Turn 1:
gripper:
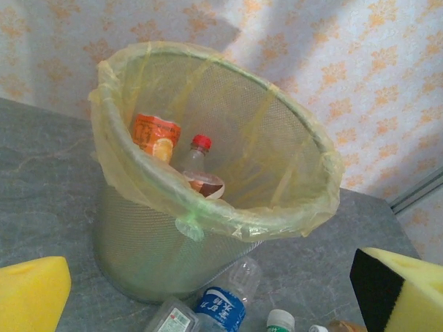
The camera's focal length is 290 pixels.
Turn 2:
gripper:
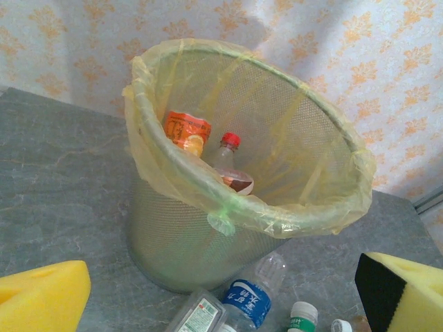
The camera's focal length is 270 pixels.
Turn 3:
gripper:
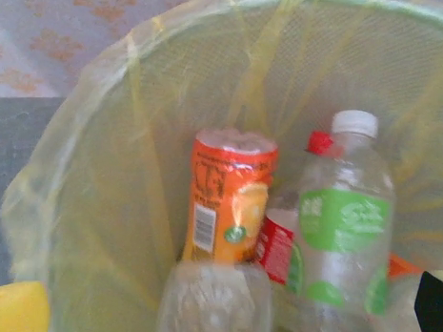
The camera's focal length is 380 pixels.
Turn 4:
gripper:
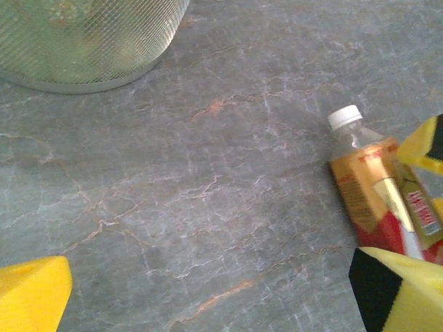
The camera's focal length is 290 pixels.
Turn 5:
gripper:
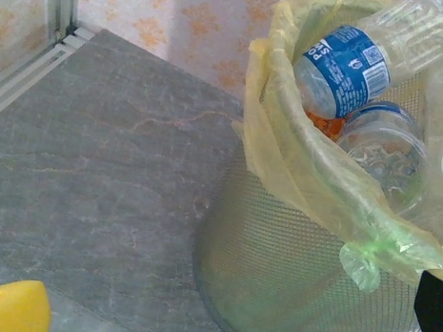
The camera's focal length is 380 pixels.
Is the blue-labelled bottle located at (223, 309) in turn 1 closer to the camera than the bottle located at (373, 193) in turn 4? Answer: no
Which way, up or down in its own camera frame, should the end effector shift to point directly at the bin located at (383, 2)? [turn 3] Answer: up
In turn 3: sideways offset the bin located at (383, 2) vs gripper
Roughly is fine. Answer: right 85mm
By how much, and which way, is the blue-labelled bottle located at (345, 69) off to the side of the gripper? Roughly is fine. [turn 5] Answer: right 82mm
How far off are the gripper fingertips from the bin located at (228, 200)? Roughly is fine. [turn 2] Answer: 108mm
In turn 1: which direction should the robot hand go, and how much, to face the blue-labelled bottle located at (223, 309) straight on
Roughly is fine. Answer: right 21mm; down 285mm
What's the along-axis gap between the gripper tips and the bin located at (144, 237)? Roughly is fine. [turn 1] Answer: 158mm
